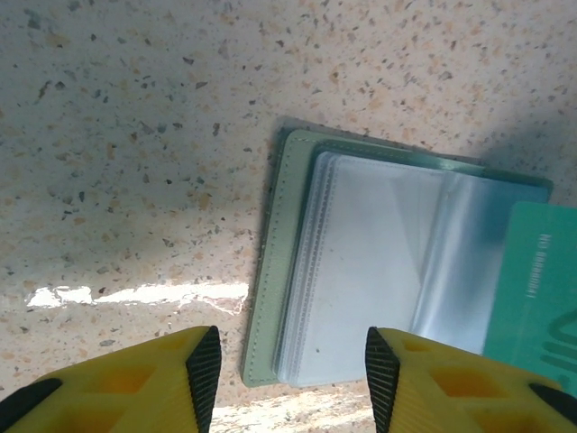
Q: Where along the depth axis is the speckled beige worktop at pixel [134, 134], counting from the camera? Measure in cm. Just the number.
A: 10.7
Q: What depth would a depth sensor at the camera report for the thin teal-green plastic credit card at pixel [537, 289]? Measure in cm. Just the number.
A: 13.9
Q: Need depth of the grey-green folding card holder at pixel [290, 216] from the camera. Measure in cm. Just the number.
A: 13.4
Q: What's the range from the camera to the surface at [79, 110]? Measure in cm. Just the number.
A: 10.0
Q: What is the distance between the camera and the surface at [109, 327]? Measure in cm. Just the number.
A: 11.9
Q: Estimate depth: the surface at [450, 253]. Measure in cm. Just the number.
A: 15.9
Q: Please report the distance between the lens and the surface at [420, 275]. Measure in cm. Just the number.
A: 15.6
